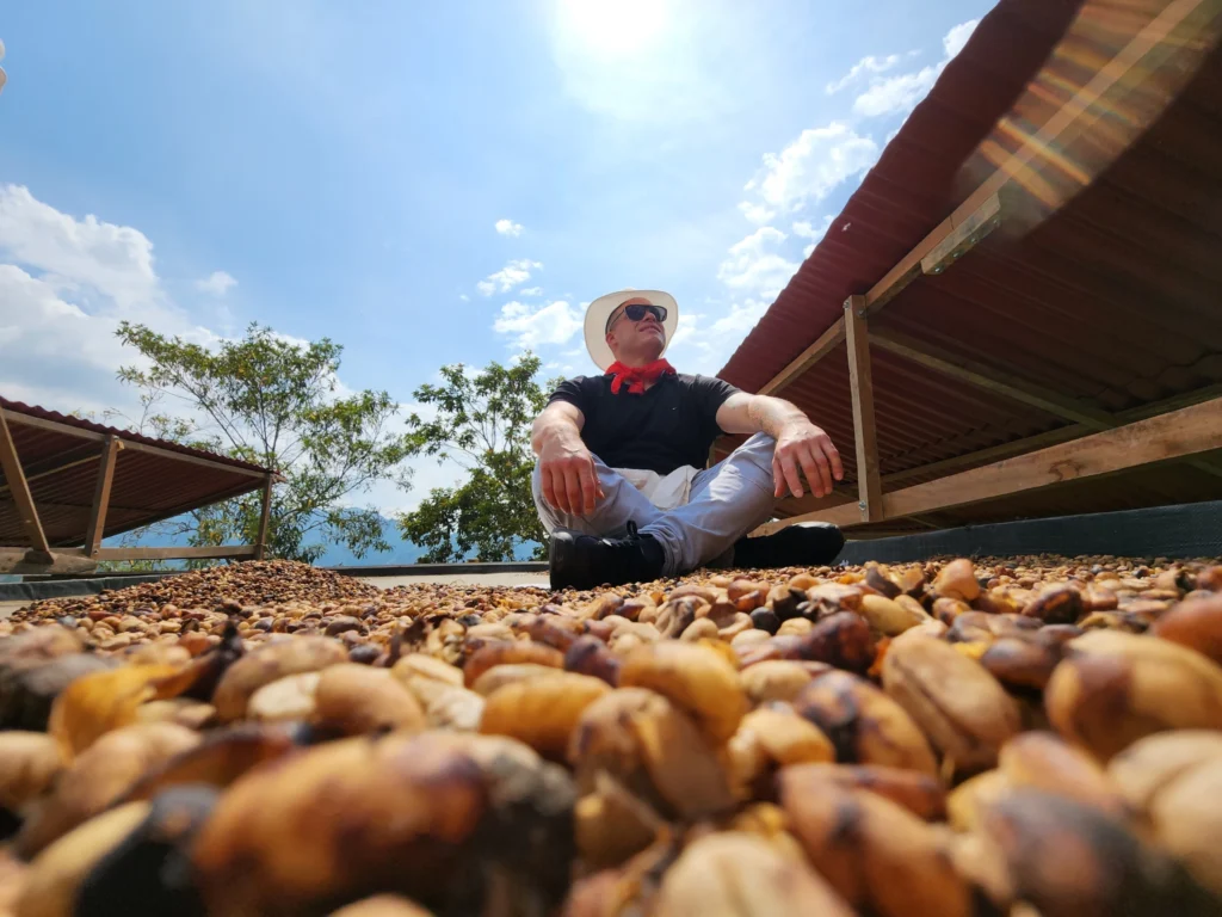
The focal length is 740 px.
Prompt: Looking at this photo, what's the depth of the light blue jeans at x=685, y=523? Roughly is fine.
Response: around 162 cm

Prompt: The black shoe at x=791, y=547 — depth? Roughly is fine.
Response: around 178 cm

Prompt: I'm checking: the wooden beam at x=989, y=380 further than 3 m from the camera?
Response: no

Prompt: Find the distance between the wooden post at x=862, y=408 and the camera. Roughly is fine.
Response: around 205 cm

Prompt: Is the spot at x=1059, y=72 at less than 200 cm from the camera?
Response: yes

